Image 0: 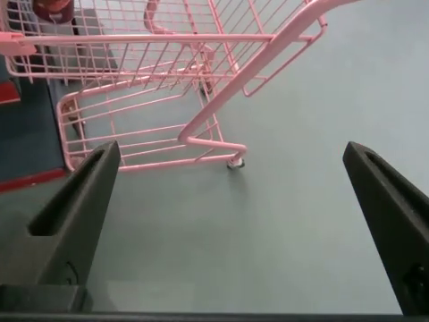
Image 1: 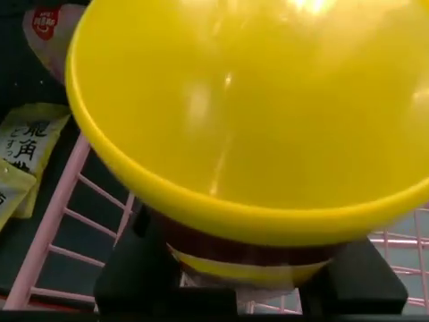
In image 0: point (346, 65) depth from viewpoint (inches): 59.9
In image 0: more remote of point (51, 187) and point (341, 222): point (341, 222)
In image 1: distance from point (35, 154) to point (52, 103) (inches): 4.1
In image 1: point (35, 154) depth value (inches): 16.9
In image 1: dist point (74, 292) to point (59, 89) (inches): 11.8
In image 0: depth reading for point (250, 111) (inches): 49.5
